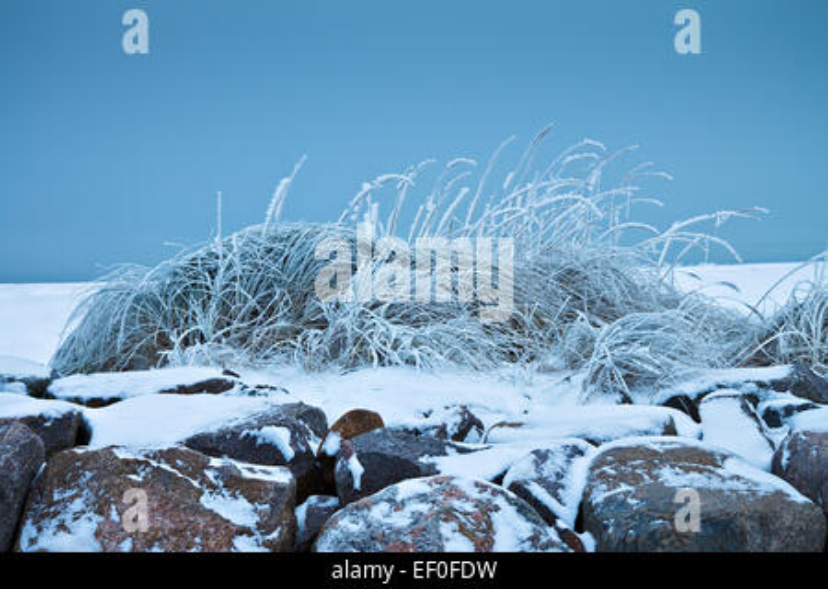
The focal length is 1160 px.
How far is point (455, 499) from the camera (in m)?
2.876
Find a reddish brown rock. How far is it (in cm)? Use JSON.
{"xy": [157, 503], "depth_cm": 293.2}
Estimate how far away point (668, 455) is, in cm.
315.3
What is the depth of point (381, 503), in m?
2.890
